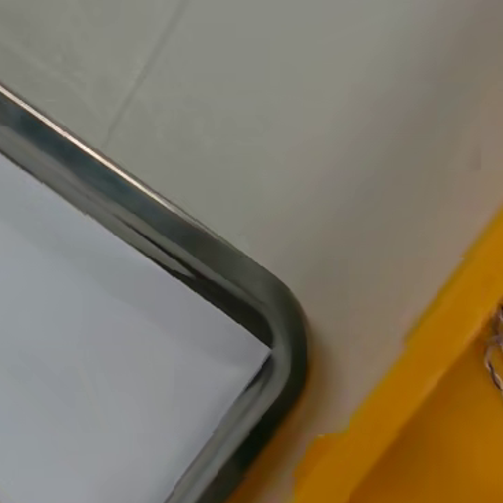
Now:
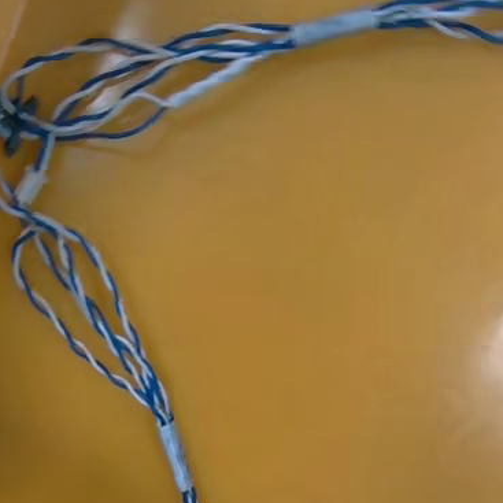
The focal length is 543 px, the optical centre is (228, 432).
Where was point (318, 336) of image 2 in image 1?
out of view
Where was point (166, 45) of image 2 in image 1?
out of view
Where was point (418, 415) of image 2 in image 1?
out of view
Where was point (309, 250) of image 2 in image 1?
out of view
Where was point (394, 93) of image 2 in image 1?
out of view
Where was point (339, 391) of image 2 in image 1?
out of view
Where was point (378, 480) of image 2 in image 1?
out of view
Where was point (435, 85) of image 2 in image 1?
out of view
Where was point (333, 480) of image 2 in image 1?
out of view
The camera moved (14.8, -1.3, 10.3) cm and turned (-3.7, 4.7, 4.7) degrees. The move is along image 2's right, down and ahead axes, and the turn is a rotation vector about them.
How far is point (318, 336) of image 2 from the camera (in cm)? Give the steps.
Match in image 1: out of view, so can't triangulate
Estimated depth ≈ 14.7 cm
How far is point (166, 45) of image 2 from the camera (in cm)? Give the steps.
Match in image 1: out of view, so can't triangulate
Estimated depth ≈ 12.6 cm
